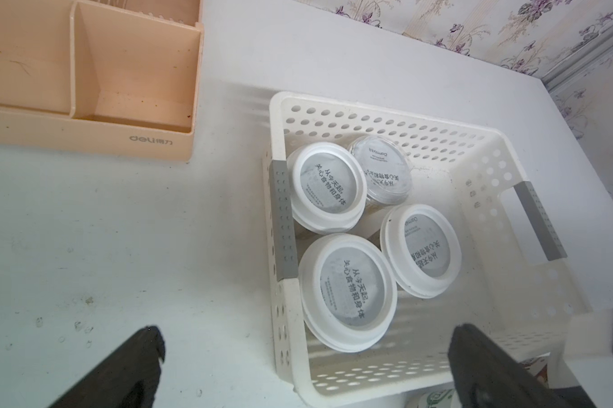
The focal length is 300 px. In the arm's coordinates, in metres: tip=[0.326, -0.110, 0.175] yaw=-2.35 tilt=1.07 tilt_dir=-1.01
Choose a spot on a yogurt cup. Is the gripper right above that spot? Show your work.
Yogurt cup: at (347, 286)
Going straight down, the gripper lands at: (225, 358)
Error right in the image: about 0.068 m
Error up in the image: about 0.039 m
Image right, in the arm's axes = (cos(yaw), sin(yaw)) = (cos(-2.35), sin(-2.35)) = (-0.703, -0.711)
Image up, in the arm's axes = (-sin(yaw), cos(yaw)) = (0.711, -0.703)
Move = error right * image right + error up * image up = 0.068 * (-0.703, -0.711) + 0.039 * (0.711, -0.703) = (-0.020, -0.076) m
Goal = tip + move = (0.326, -0.110) + (-0.020, -0.076) = (0.306, -0.186) m
Distance to move = sqrt((-0.020)^2 + (-0.076)^2) = 0.079 m
Lined up (within 0.02 m)? 0.079 >= 0.02, so no
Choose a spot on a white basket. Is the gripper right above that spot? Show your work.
White basket: at (518, 299)
Going straight down, the gripper lands at: (225, 358)
Error right in the image: about 0.300 m
Error up in the image: about 0.052 m
Image right, in the arm's axes = (cos(yaw), sin(yaw)) = (cos(-2.35), sin(-2.35)) = (-0.703, -0.711)
Image up, in the arm's axes = (-sin(yaw), cos(yaw)) = (0.711, -0.703)
Move = error right * image right + error up * image up = 0.300 * (-0.703, -0.711) + 0.052 * (0.711, -0.703) = (-0.174, -0.250) m
Goal = tip + move = (0.326, -0.110) + (-0.174, -0.250) = (0.152, -0.360) m
Distance to move = sqrt((-0.174)^2 + (-0.250)^2) = 0.305 m
Lined up (within 0.02 m)? 0.305 >= 0.02, so no
